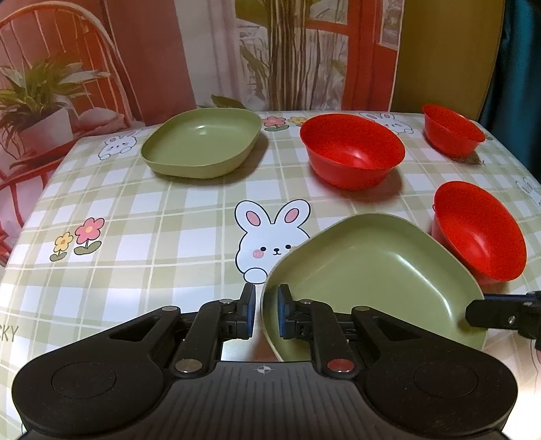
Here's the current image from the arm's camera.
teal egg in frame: false
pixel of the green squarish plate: x=373, y=278
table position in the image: x=131, y=236
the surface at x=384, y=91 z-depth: 39.0 cm
